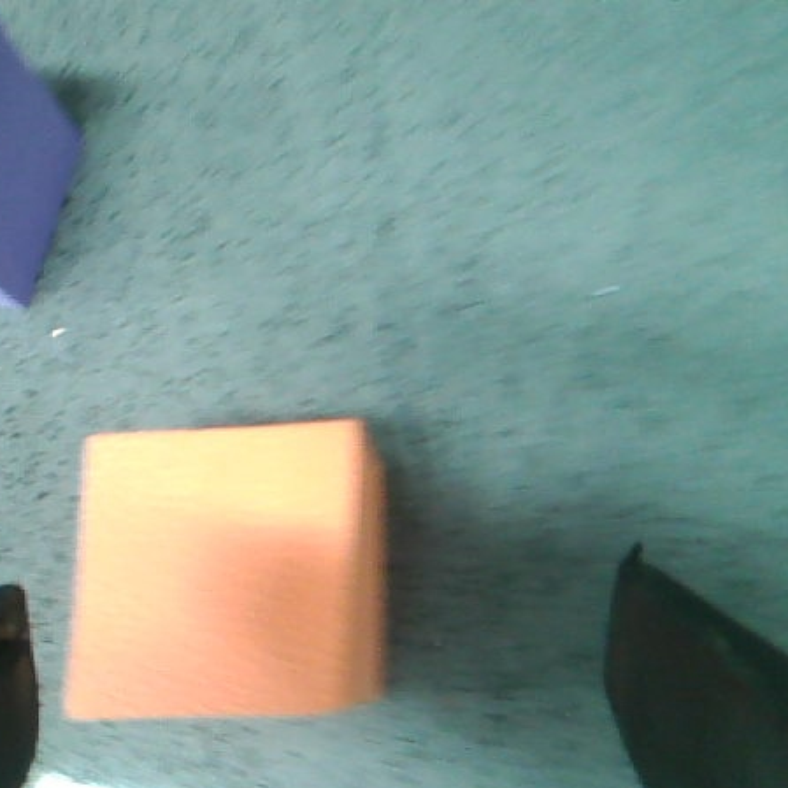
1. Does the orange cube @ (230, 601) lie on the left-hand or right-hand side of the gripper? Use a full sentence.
With respect to the fingers, the orange cube @ (230, 601) is located on the left.
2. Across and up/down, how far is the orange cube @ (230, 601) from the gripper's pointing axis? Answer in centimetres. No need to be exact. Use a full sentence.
To center the orange cube @ (230, 601) on the tool axis, the gripper moves 2 cm left and 3 cm down.
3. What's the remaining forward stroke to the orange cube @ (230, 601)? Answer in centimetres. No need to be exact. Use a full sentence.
To be level with the orange cube @ (230, 601), the gripper must still advance 5 cm.
